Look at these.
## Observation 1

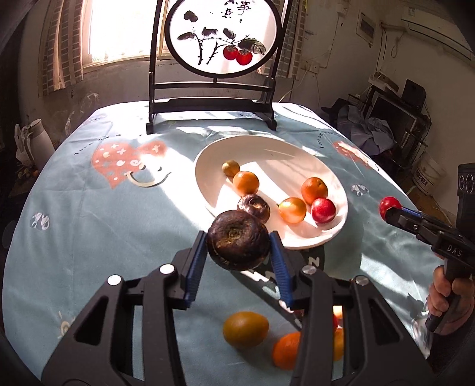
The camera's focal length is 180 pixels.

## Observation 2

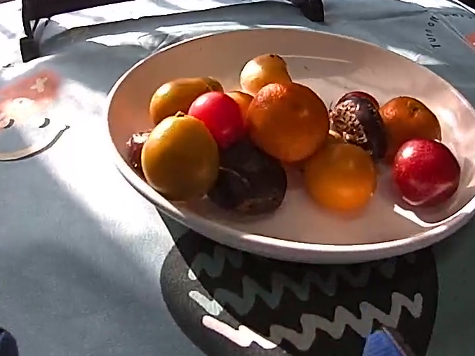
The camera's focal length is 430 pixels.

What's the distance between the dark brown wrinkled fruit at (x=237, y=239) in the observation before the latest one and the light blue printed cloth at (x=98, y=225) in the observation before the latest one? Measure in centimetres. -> 20.4 cm
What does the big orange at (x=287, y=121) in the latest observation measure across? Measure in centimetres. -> Best guess: 4.4 cm.
